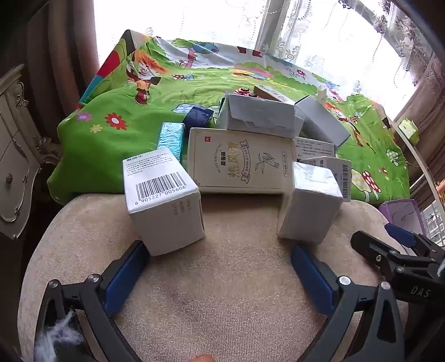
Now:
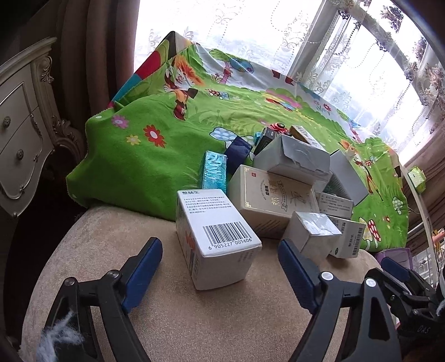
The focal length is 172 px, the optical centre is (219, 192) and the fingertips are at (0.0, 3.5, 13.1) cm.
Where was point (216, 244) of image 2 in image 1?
[143, 198]
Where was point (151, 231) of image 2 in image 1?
[114, 205]
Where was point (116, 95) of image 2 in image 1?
[82, 98]
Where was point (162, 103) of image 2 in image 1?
[122, 93]
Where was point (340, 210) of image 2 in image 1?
[319, 154]
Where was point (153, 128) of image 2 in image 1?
[115, 115]
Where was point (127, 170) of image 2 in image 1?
[92, 155]
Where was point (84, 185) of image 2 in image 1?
[61, 183]
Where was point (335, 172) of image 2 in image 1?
[309, 116]
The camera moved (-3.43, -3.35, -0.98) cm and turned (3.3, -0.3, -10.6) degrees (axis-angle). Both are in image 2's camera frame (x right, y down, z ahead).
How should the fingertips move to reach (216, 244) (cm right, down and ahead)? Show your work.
Match in image 1: (143, 198)
Lens distortion: small
Corrected for the turn = (143, 198) rotated by (-3.3, 0.3, 10.6) degrees = (143, 194)
Parallax in x = 143 - 216 = -73 px
Pixels from centre = 143 - 219 = -76 px
Depth = (focal length * move right - pixels from centre * move ahead) / parallax = (172 * (-3.43) - (-76) * (-0.98)) / (-73) = (-589.96 - 74.48) / (-73) = -664.44 / (-73) = 9.1 cm
Right of the camera = (x - centre x) * depth / focal length = (216 - 219) * 9.1 / 172 = -0.2 cm
Down from the camera = (y - centre y) * depth / focal length = (244 - 192) * 9.1 / 172 = 2.8 cm
From the fingertips = (right, down, depth) - fingertips = (-0.2, 2.8, 9.1) - (0.0, 3.5, 13.1) = (-0.2, -0.7, -4.0) cm
Would the fingertips close on that exact spot? maybe
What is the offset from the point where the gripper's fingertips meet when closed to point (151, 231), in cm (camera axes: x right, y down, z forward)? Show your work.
Match in image 1: (114, 205)
Lens distortion: too large to triangulate
Depth by eye ≈ 14.5 cm
Right of the camera ≈ -6.2 cm
Down from the camera ≈ 3.6 cm
From the fingertips = (right, down, depth) - fingertips = (-6.2, 3.6, 14.5) - (0.0, 3.5, 13.1) = (-6.2, 0.1, 1.4) cm
Would the fingertips close on that exact spot? no
